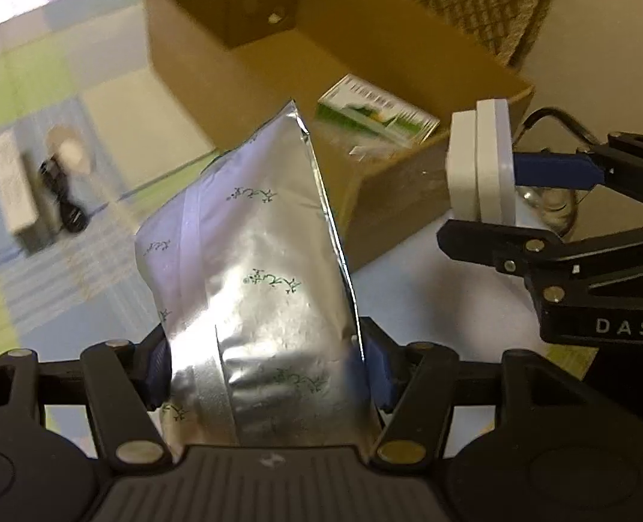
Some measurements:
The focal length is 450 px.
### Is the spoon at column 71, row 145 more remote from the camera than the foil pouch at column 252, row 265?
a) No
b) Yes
b) Yes

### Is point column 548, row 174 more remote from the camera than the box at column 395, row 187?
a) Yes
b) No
b) No

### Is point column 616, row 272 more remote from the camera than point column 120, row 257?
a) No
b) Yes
a) No

